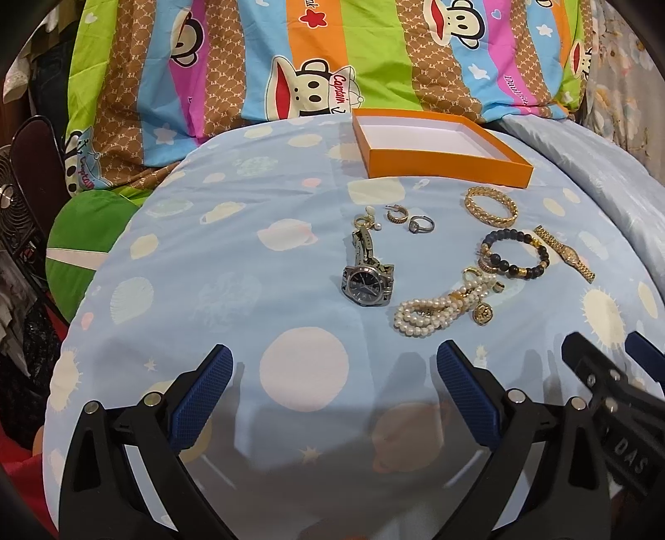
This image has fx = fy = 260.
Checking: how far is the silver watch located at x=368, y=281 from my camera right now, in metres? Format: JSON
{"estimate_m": 0.145}

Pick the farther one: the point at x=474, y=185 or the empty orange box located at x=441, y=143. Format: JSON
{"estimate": "empty orange box located at x=441, y=143"}

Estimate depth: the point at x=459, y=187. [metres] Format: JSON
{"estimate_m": 0.230}

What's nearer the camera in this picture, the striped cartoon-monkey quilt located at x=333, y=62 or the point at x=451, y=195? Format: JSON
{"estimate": "point at x=451, y=195"}

